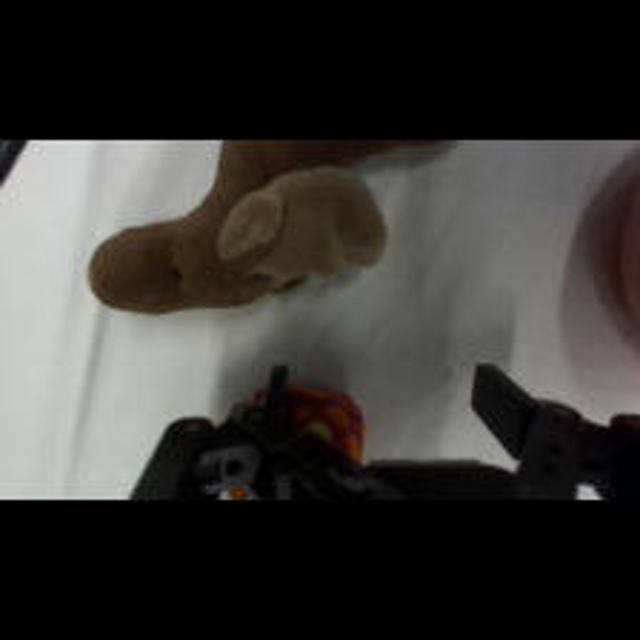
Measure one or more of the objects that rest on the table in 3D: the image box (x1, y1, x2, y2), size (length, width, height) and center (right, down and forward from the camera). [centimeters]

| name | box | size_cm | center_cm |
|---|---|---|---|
| brown plush moose | [89, 140, 440, 314] | [13.3, 5.8, 6.0] | [-2.3, -3.9, 14.4] |

